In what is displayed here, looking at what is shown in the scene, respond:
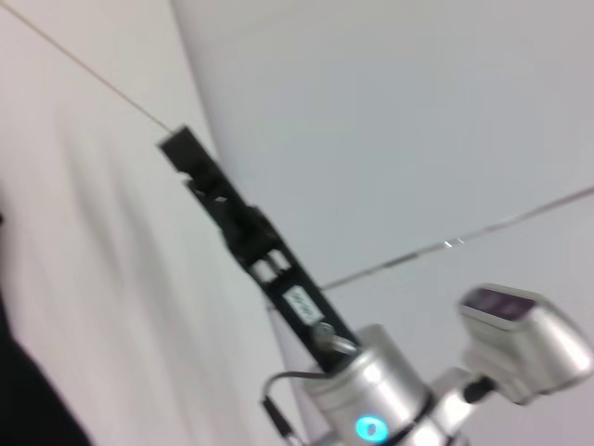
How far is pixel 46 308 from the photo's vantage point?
0.897ft

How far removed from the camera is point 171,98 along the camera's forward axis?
58.2 cm

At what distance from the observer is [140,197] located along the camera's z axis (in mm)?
422

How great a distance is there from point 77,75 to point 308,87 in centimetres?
30.1

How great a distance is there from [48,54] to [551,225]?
0.470m

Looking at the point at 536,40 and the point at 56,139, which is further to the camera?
the point at 536,40

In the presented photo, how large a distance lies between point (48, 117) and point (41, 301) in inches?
4.84

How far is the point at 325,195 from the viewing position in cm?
62.1

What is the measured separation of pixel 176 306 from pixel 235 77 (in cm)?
34.3

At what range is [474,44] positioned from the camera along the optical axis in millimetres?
598

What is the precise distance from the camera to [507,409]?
56.0 cm

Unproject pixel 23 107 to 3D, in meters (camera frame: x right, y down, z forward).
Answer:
(-0.148, -0.066, 0.316)

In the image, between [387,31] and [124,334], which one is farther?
[387,31]

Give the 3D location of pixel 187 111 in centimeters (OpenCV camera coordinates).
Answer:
(-11.3, -12.6, 62.4)

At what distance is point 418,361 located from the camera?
581mm

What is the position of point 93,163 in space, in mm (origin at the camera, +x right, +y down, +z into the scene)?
(-128, -40, 370)

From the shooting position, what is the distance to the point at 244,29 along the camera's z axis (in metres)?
0.667

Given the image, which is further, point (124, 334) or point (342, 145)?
point (342, 145)

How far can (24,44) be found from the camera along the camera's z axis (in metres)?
0.343

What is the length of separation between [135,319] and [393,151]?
1.174 ft

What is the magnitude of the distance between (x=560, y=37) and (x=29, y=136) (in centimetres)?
51.3
